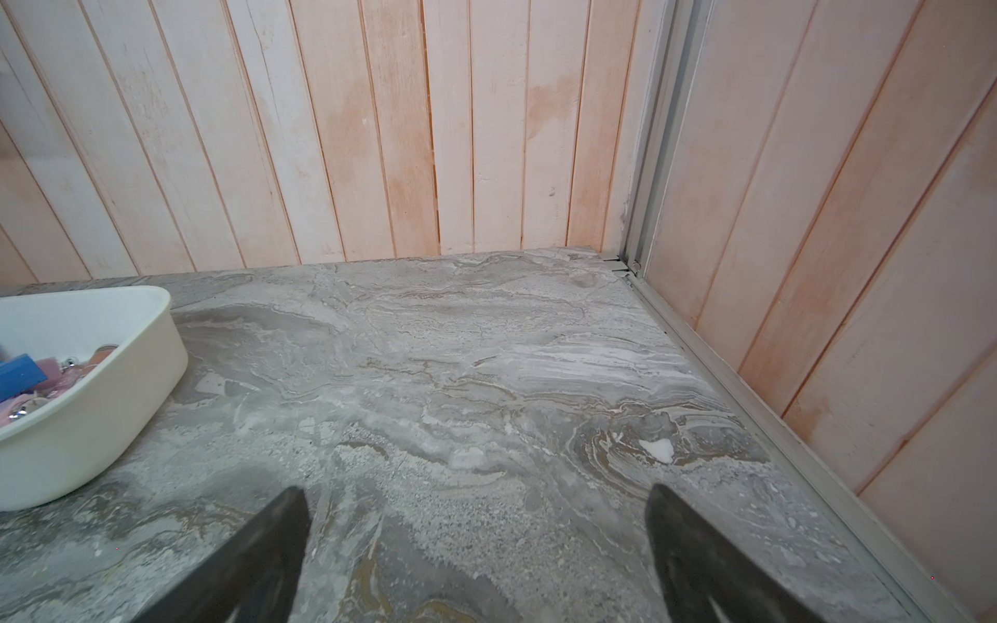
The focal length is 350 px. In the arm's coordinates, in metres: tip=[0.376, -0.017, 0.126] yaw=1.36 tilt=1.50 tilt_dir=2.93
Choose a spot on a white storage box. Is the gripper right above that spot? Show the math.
White storage box: pixel (64, 442)
Going straight down, the gripper lands: below the image
Offset right in the image ≈ -0.254 m
Offset up in the image ≈ 0.084 m
Image right, in the arm's axes = (cos(yaw), sin(yaw)) = (cos(1.36), sin(1.36)) = (0.209, 0.978)
Image up, in the arm's axes = (-sin(yaw), cos(yaw)) = (-0.978, 0.209)
Move = offset right * image right + offset up * image up = -0.254 * (0.209, 0.978) + 0.084 * (-0.978, 0.209) = (-0.135, -0.231) m
Target = tip + move = (0.376, -0.017) + (-0.135, -0.231) = (0.241, -0.248) m
Length of the move = sqrt((-0.135)^2 + (-0.231)^2) = 0.268 m
Lined up (within 0.02 m)? 0.268 >= 0.02, so no
